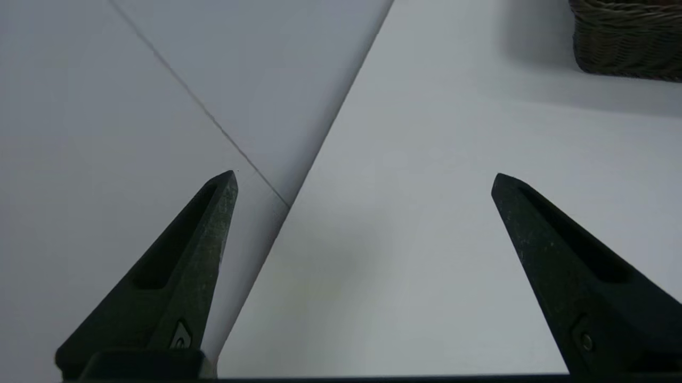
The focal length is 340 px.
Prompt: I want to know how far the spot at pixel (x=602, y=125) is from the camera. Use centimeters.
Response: Looks like 34.4 centimeters.

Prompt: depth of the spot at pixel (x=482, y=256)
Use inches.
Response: Its depth is about 12.4 inches.

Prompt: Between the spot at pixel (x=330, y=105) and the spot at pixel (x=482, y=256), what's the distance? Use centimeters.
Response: I'd say 26.1 centimeters.

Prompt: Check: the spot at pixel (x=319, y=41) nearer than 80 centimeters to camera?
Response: yes

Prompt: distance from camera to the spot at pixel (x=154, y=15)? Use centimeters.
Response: 21.6 centimeters, roughly.

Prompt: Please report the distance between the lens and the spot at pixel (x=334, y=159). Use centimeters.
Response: Maybe 41.1 centimeters.

